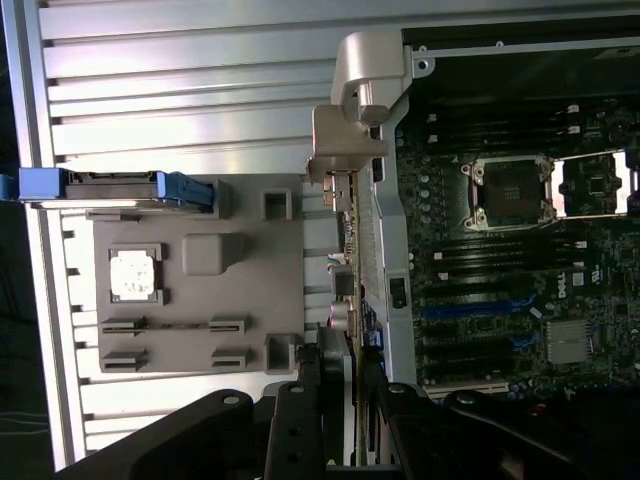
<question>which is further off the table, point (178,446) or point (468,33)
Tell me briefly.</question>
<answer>Of point (178,446) and point (468,33), point (178,446) is higher.</answer>
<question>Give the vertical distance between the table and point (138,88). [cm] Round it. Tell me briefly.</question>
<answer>Relative to the table, the height of point (138,88) is 0cm.</answer>
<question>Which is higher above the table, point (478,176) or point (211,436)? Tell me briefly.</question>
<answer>The one that's higher is point (211,436).</answer>
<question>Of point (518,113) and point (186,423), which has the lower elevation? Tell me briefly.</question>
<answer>Of point (518,113) and point (186,423), point (518,113) is lower.</answer>
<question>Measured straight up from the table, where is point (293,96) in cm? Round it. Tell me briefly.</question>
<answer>Relative to the table, the height of point (293,96) is 0cm.</answer>
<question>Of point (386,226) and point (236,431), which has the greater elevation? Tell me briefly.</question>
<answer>Of point (386,226) and point (236,431), point (236,431) is higher.</answer>
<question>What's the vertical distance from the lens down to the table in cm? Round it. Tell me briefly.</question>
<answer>The lens's height over the table is 42cm.</answer>
